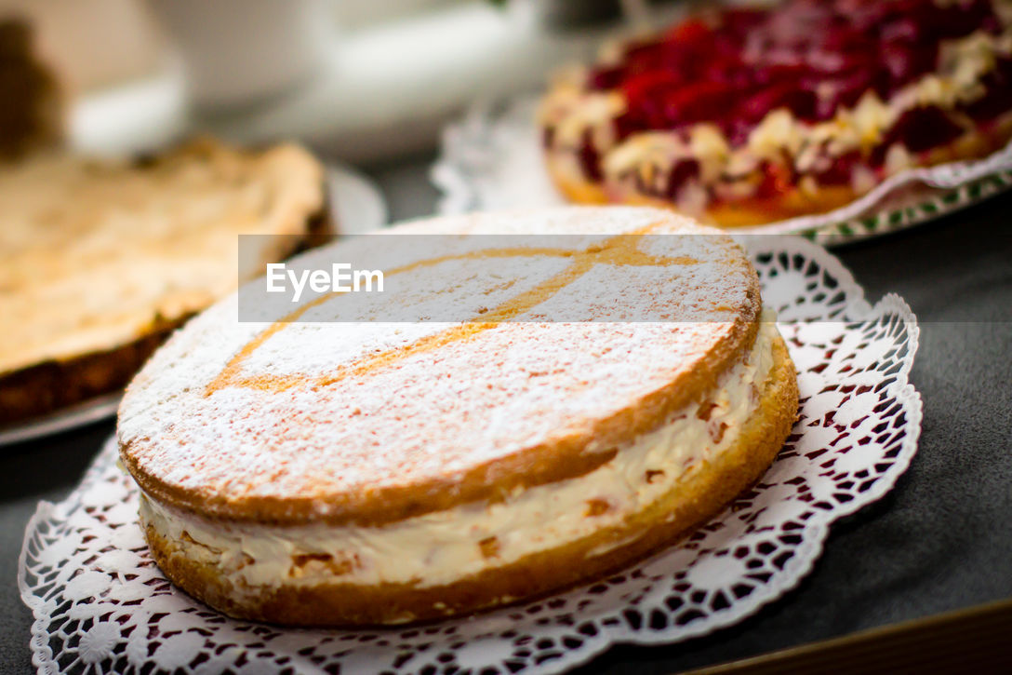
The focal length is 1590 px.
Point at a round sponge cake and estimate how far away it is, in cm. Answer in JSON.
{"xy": [462, 423], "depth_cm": 59.1}
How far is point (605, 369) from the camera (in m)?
0.601
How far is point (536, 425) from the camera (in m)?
0.578
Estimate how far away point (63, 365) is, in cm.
78.4
